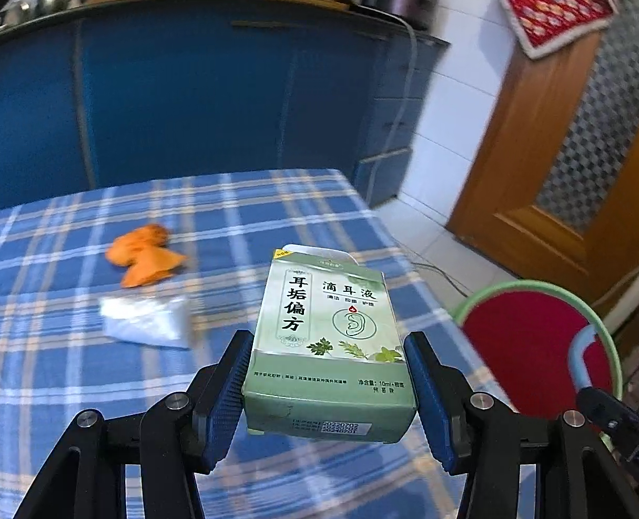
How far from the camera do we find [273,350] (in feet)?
0.350

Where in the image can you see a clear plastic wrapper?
(148, 323)

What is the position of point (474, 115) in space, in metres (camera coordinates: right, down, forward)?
(0.618, -0.577, 1.107)

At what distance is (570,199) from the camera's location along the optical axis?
0.938m

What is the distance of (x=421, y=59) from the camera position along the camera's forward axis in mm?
1001

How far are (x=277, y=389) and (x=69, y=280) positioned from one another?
0.260m

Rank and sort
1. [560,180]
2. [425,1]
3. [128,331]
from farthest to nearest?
[560,180], [425,1], [128,331]

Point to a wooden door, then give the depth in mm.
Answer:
[598, 146], 775 mm

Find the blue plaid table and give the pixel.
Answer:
(25,398)

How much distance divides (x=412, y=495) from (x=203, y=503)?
4.92 inches

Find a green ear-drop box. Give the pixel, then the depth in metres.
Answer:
(327, 341), 0.113 metres

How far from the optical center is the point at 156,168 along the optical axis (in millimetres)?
577

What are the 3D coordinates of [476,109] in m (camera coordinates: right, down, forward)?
(0.624, -0.601, 1.086)

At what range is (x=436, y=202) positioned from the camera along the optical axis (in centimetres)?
141.4

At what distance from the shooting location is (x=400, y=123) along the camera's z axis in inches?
46.23

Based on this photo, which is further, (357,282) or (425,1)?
(425,1)

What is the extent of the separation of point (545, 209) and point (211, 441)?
52.55 inches

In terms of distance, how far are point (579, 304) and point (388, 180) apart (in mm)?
1123

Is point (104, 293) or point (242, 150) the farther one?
point (242, 150)

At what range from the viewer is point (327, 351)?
0.109 meters

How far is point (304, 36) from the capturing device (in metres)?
0.624
